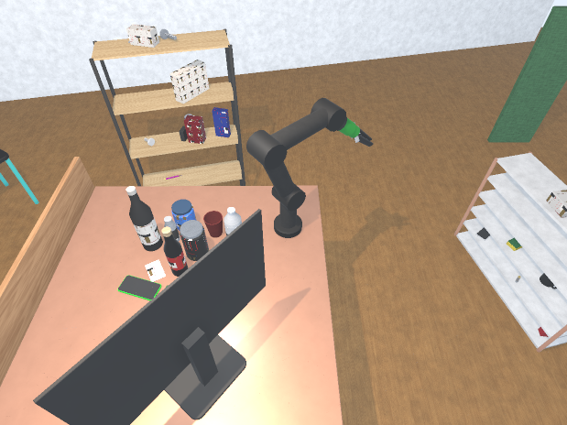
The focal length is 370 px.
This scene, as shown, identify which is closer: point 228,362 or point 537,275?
point 228,362

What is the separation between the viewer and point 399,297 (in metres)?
2.324

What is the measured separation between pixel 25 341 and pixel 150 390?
23.25 inches

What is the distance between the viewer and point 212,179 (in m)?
2.576

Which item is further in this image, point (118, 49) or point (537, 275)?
point (537, 275)

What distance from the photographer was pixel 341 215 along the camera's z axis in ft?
9.125

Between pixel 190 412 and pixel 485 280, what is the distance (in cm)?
206.3

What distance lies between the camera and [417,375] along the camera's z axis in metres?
2.007

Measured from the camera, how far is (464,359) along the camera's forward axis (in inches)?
81.28

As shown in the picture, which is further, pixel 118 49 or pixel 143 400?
pixel 118 49

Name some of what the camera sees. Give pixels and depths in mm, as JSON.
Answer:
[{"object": "card", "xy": [155, 270], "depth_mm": 1401}, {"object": "jar", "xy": [182, 212], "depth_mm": 1446}, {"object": "bottle", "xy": [144, 222], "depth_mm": 1341}]

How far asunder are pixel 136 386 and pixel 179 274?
54.6cm

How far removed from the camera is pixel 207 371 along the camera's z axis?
1.077 metres

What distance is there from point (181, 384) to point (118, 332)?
1.622 ft

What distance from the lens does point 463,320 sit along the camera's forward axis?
2.222 metres

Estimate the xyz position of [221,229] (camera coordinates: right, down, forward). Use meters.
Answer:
(-0.248, 0.067, 1.490)

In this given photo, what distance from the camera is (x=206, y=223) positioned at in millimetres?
1439

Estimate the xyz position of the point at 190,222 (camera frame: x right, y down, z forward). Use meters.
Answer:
(-0.337, 0.035, 1.368)
